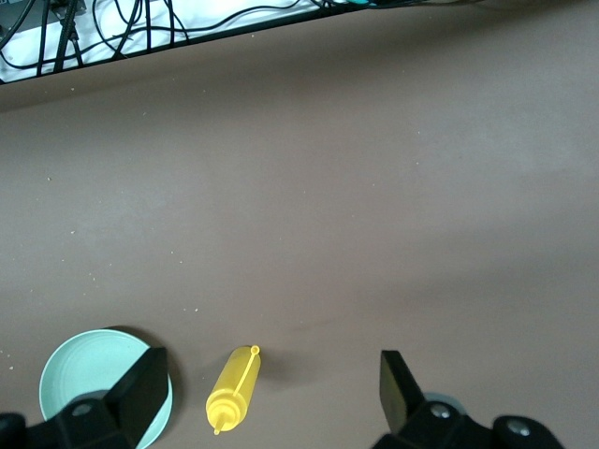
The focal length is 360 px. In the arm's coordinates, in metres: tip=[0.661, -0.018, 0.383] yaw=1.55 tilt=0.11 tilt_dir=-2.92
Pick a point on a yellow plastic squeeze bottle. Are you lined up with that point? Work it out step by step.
Yellow plastic squeeze bottle: pixel (227, 402)
Where the gripper would land: (299, 263)
Offset right in the picture ≈ -0.078 m
Offset up in the picture ≈ -0.141 m
Picture right, in the arm's axes = (cos(yaw), sin(yaw)) = (cos(1.55), sin(1.55)) = (0.021, 1.000)
Picture up, in the arm's axes = (-sin(yaw), cos(yaw)) = (-1.000, 0.021)
Move = offset right * picture right + offset up * picture up = -0.078 * (0.021, 1.000) + (-0.141) * (-1.000, 0.021) = (0.139, -0.081) m
Goal = tip + move = (0.661, -0.018) + (0.139, -0.081) = (0.800, -0.099) m
Length of the move = sqrt(0.139^2 + (-0.081)^2) = 0.161 m
Lined up (within 0.02 m)? 0.161 >= 0.02, so no
